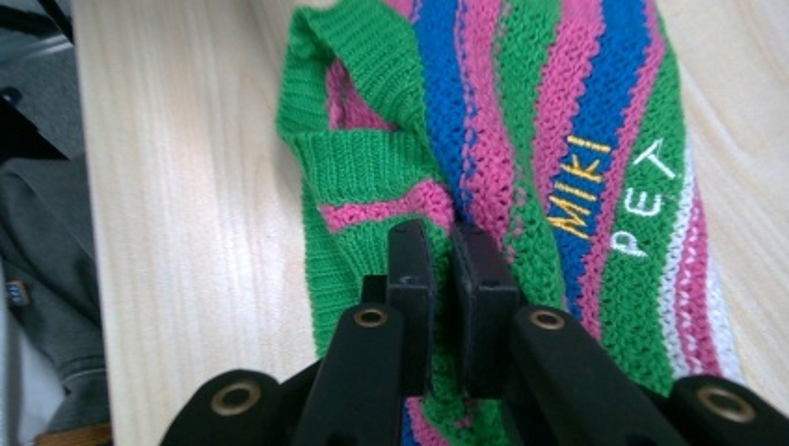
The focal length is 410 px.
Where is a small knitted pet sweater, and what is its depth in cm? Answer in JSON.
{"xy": [482, 112], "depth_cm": 9.0}
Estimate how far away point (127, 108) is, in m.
0.17
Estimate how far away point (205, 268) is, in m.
0.15
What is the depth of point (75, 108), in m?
1.02
